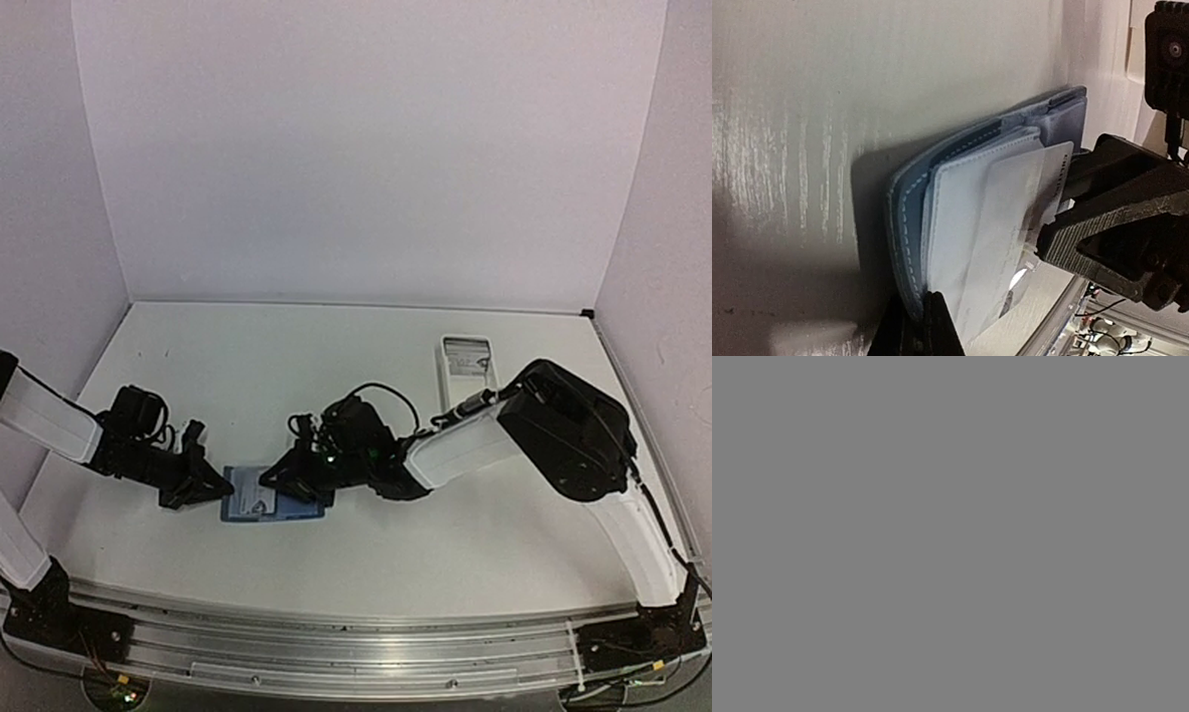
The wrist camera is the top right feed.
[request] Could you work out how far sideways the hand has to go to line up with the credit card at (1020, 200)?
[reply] Maybe 39 millimetres right.
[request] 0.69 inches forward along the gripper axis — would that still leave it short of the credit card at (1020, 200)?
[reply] Yes
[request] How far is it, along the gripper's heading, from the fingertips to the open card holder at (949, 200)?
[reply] Still 9 millimetres.
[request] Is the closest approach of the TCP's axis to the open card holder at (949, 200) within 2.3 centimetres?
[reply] No
